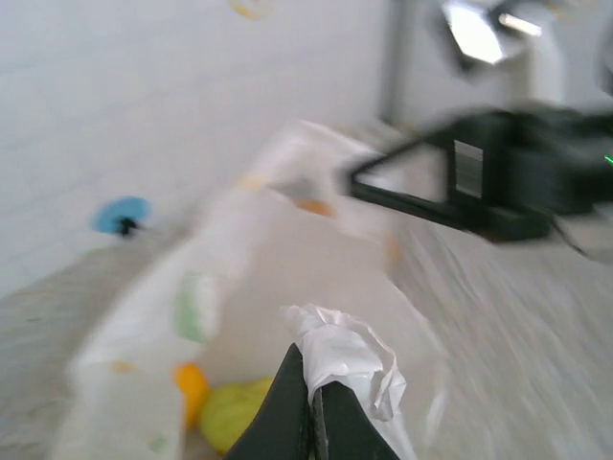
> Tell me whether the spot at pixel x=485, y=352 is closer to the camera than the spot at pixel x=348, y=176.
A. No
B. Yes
A
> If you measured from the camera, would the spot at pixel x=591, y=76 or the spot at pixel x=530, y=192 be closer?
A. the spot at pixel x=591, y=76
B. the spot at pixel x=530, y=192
B
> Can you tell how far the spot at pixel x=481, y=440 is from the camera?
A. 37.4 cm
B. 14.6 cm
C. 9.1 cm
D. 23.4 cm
A
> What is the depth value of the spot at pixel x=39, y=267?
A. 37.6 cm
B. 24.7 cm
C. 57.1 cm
C
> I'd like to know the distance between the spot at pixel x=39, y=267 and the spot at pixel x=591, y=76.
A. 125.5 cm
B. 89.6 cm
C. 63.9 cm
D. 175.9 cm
B
